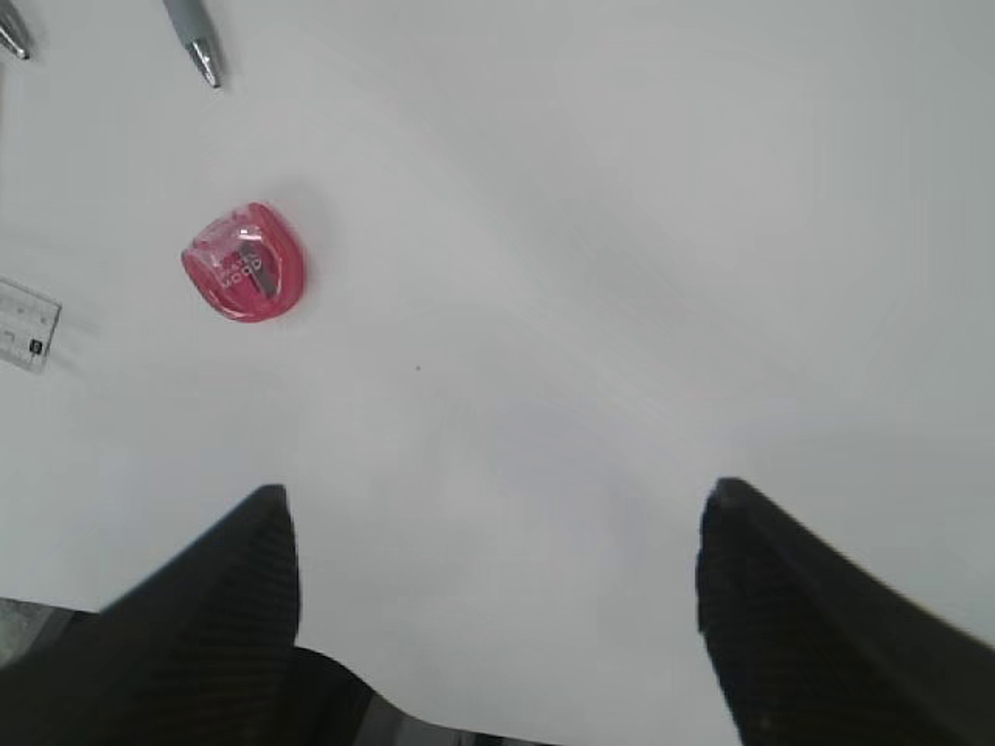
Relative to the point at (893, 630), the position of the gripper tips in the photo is higher.
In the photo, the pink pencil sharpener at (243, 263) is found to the left of the gripper.
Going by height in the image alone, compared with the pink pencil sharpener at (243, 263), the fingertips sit lower.
